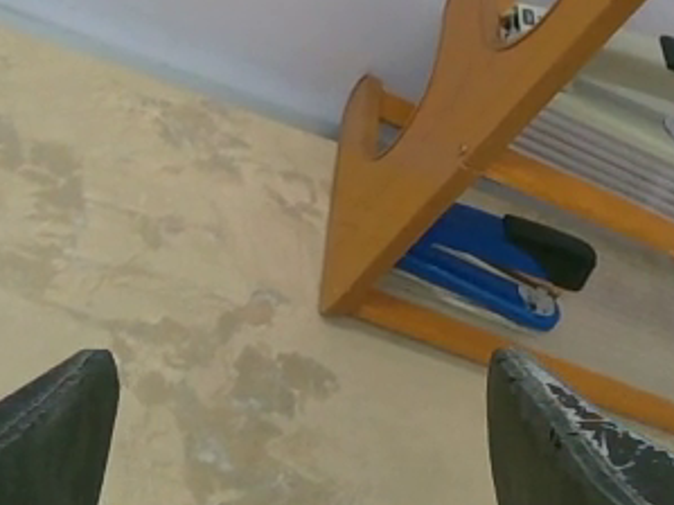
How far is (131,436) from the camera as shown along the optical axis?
42.3 centimetres

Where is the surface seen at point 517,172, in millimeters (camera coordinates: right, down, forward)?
(84, -37, 405)

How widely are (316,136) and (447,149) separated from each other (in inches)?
7.51

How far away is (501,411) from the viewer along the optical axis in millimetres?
136

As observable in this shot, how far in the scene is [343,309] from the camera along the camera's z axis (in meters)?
0.503

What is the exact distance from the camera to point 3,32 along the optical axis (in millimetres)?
521

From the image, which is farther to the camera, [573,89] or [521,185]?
[573,89]

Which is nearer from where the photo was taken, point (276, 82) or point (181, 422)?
point (181, 422)

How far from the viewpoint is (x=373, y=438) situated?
0.486m

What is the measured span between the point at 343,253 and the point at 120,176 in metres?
0.135

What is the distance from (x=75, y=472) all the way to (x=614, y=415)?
514 millimetres

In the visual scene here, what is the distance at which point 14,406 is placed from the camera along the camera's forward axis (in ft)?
0.372

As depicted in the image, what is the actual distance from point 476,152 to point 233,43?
25.0cm

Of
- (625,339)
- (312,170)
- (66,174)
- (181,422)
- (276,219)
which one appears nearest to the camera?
(181,422)

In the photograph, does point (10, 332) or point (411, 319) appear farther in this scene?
point (411, 319)

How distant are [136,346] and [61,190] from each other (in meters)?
0.099

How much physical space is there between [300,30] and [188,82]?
3.28 inches

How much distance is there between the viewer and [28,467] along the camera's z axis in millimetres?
106

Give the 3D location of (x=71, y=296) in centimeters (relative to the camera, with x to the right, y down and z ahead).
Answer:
(-13.5, 2.2, 44.8)

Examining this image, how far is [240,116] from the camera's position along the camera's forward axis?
57.4cm

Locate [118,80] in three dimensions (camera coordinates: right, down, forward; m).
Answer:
(-0.136, -0.107, 0.543)

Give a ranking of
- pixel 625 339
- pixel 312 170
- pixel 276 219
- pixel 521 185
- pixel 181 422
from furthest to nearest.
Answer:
pixel 625 339
pixel 312 170
pixel 276 219
pixel 181 422
pixel 521 185

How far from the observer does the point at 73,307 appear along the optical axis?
0.446m
